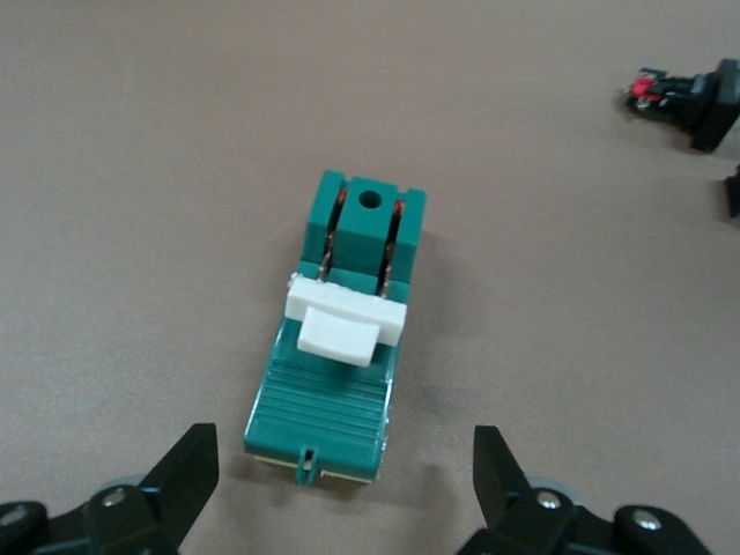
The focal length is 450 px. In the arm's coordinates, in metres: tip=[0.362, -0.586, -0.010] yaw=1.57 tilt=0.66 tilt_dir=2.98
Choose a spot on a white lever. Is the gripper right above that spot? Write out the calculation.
White lever: pixel (341, 323)
Where the gripper would land: (345, 451)
Gap right in the picture ≈ -0.004 m
Gap up in the picture ≈ 0.028 m
Picture right, in the arm's axes = (cos(yaw), sin(yaw)) = (cos(1.57), sin(1.57)) = (0.001, 1.000)
Picture up, in the arm's axes = (-sin(yaw), cos(yaw)) = (-1.000, 0.001)
Move = gap right × picture right + gap up × picture up = -0.004 × (0.001, 1.000) + 0.028 × (-1.000, 0.001) = (-0.028, -0.004) m
Target = tip + move = (0.362, -0.586) + (-0.028, -0.004) = (0.334, -0.590) m
Length of the move = √((-0.028)² + (-0.004)²) = 0.028 m
Lined up (within 0.02 m)? 0.028 ≥ 0.02, so no
